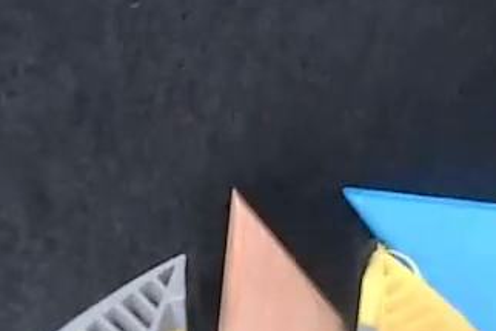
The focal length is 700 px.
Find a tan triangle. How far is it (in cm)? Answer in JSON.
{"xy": [270, 327], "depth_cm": 11.9}
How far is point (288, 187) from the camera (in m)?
0.12
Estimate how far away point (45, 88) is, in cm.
11.9
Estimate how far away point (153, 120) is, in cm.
12.1
